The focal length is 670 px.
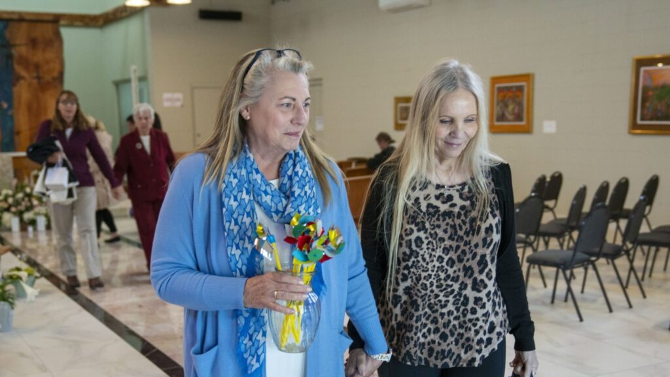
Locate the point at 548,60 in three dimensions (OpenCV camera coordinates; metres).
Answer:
(2.80, -1.68, 8.82)

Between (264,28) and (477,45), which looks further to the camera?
(264,28)

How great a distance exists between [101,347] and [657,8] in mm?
6642

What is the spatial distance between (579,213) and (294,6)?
919 centimetres

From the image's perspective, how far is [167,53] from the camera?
13.8m

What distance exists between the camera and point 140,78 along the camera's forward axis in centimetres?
1434

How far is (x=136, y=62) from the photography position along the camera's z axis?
14289 mm

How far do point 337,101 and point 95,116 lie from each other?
621 centimetres

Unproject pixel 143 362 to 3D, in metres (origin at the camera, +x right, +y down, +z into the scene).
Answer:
(-1.20, 1.09, 4.21)

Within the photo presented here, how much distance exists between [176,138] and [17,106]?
3.47m

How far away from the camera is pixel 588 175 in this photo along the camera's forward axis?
27.6 ft

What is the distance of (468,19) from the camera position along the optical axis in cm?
1009

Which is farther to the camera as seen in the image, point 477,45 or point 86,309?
point 477,45

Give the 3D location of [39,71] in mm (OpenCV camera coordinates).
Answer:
(-4912, -1953, 11180)

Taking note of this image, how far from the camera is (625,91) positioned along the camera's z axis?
25.9 feet

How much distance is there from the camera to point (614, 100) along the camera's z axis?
8.04 m

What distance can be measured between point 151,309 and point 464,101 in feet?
13.6

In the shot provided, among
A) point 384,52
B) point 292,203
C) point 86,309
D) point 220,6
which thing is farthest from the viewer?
point 220,6

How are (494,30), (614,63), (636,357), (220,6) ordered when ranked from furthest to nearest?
(220,6)
(494,30)
(614,63)
(636,357)

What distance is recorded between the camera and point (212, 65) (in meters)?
14.4

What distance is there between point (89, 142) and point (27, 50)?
6.35 m

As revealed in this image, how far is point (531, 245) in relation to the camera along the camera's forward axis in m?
5.96

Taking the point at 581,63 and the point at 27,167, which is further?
the point at 27,167
